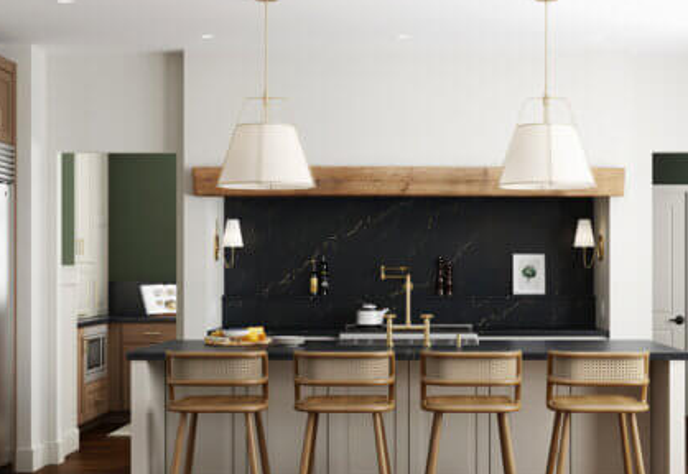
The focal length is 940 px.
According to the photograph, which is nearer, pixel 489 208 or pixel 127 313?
pixel 489 208

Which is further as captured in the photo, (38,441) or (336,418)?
(38,441)

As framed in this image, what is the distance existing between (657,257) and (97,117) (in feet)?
15.4

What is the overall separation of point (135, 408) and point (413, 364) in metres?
1.43

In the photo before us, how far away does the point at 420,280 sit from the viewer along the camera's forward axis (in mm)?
6938

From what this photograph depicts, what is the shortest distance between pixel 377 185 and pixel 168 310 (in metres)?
2.96

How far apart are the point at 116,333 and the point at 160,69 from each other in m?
2.60

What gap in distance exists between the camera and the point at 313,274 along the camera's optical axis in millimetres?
6906

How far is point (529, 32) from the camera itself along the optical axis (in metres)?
5.98

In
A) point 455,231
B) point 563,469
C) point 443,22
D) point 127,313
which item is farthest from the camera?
point 127,313

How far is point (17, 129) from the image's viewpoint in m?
6.29

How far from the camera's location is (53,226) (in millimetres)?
6458

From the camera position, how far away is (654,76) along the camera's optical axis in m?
6.65

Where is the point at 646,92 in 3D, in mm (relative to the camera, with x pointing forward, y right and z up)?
(6637, 2086, 994)

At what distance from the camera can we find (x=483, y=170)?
6386mm

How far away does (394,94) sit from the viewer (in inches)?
257

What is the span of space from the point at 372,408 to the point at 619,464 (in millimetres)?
1459

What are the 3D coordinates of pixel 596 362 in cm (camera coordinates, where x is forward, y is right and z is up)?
(439, 117, -58)

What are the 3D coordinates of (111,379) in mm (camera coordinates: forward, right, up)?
(8162, -2036, -1244)

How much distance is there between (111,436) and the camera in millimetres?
7249

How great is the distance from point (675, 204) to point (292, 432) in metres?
4.60

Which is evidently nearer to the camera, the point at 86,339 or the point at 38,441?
the point at 38,441

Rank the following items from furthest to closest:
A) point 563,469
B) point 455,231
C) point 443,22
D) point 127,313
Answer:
point 127,313, point 455,231, point 443,22, point 563,469
